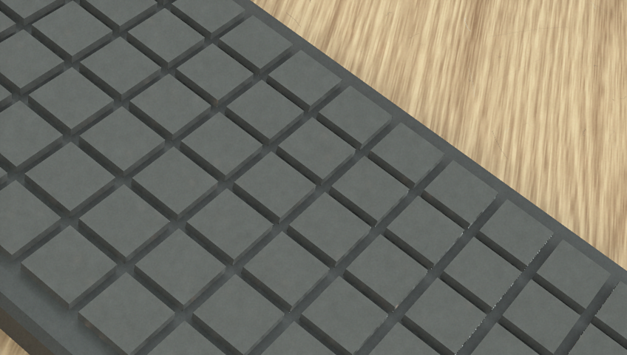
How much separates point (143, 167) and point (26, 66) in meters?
0.044

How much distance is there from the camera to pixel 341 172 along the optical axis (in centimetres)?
29.7

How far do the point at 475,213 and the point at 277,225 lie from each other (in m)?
0.056

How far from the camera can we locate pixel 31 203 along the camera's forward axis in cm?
26.4

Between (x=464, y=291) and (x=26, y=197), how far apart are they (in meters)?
0.115

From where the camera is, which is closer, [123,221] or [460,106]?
[123,221]

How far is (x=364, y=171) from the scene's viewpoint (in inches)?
11.63

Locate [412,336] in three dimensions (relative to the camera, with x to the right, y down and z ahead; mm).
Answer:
(25, 40, 265)

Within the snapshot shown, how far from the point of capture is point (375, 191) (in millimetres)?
292

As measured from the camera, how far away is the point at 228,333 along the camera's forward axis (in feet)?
0.831

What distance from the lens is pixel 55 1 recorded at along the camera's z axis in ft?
1.015

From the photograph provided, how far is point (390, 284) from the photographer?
0.273 m

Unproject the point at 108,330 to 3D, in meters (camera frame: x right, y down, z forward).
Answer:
(-0.048, 0.036, 0.247)

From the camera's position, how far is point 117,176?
27.9cm

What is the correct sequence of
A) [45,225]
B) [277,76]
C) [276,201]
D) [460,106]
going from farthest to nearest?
[460,106], [277,76], [276,201], [45,225]

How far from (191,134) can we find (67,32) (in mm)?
49

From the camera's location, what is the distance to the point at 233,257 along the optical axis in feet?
0.877

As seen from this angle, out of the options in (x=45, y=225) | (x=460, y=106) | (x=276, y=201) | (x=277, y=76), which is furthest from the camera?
(x=460, y=106)

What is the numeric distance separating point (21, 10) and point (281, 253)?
106 mm

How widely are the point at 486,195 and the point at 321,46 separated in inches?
3.22

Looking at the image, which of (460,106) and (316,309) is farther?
(460,106)

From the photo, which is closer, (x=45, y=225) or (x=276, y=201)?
(x=45, y=225)

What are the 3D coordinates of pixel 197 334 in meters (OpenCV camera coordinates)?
(-0.028, 0.037, 0.251)
